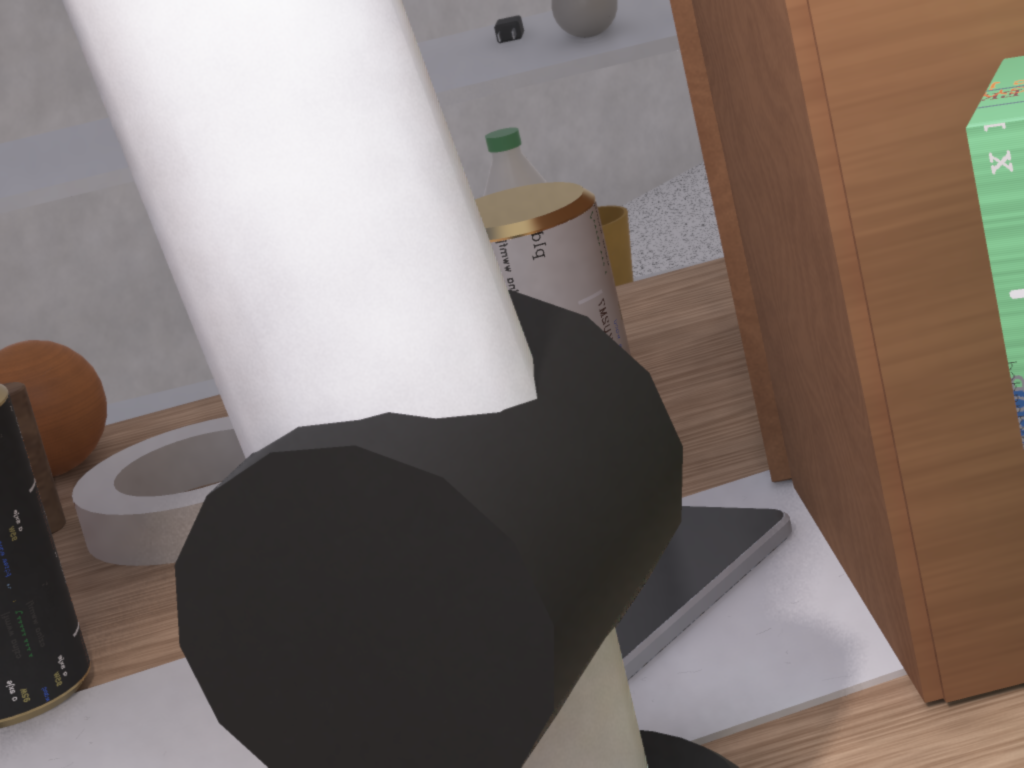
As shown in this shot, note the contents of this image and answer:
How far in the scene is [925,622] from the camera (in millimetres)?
842

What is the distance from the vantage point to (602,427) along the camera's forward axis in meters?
0.72

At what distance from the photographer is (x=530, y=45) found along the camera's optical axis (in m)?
2.31

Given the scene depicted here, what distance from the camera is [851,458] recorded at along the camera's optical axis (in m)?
0.88

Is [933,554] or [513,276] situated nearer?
[933,554]

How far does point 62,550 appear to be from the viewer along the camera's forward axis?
1.19 m

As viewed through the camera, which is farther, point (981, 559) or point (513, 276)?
point (513, 276)

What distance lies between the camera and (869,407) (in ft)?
2.69

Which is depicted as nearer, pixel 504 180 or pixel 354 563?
pixel 354 563

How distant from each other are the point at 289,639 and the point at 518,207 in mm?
420

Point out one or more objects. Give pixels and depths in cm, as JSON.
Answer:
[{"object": "ball", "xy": [59, 398], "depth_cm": 125.7}]

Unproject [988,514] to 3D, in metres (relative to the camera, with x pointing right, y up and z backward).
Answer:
(0.148, -0.041, -0.830)

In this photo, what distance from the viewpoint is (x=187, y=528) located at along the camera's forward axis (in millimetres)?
1133

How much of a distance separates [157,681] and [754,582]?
0.23m

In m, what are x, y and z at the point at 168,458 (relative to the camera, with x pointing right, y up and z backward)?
(-0.157, -0.034, -1.218)

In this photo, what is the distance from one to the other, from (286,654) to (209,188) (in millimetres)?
122

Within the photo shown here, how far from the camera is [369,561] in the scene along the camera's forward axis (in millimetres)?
669

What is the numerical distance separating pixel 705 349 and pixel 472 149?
11.231ft
